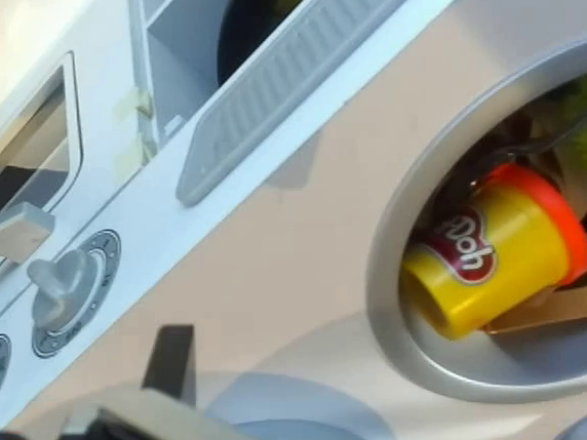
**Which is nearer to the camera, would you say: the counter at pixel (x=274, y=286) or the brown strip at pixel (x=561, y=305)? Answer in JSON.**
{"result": "counter"}

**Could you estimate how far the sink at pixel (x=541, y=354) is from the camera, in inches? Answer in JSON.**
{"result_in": 12.7}

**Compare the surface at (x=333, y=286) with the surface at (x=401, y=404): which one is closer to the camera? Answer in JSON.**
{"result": "surface at (x=333, y=286)"}

